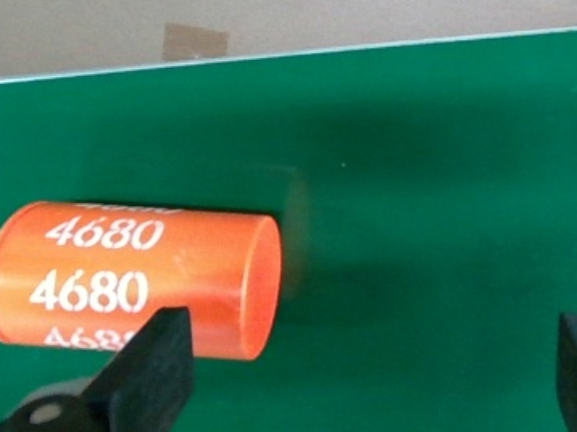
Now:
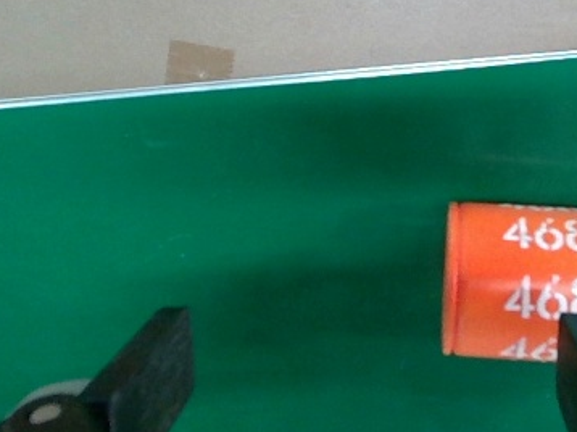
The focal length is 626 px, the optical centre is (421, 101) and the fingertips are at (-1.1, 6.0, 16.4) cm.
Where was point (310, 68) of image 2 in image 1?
[301, 48]
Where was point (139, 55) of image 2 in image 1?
[135, 37]
